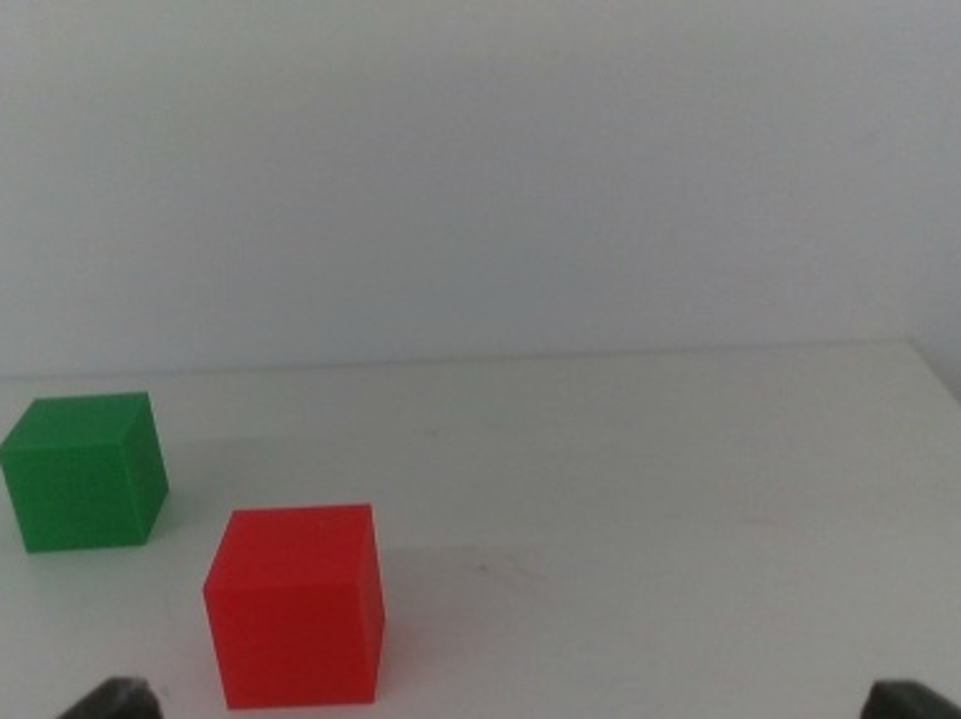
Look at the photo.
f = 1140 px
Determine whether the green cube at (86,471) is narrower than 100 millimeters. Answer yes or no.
Yes.
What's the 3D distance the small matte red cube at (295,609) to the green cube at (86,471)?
151 millimeters.
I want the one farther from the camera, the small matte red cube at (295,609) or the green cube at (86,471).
The green cube.
